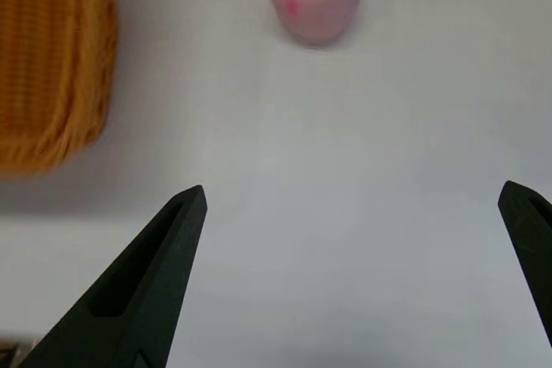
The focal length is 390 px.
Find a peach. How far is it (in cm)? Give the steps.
Position in the image: (316, 15)
Edges: (278, 20), (352, 20)
Apparent size = 352 − 278 = 74 px
True size ≈ 5.5 cm
Depth = focal length × true size / apparent size = 390 × 5.5 / 74 = 29.0 cm
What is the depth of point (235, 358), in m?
0.28
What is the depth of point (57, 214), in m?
0.28
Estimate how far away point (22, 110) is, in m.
0.28
